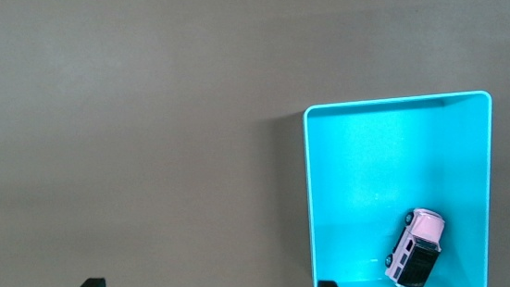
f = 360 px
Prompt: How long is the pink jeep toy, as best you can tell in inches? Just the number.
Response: 5.0

